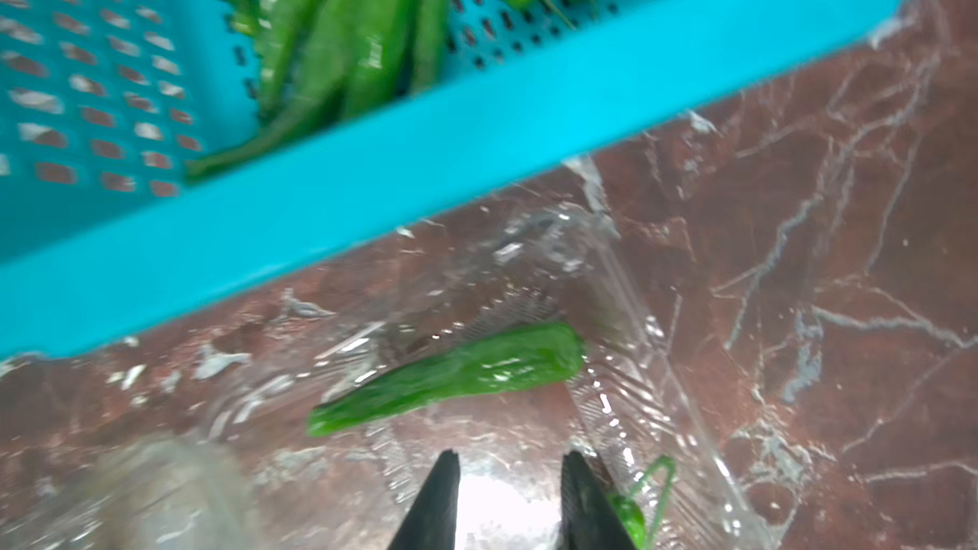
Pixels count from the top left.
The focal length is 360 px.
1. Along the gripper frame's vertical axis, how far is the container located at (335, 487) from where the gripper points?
63mm down
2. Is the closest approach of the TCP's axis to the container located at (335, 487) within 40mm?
no
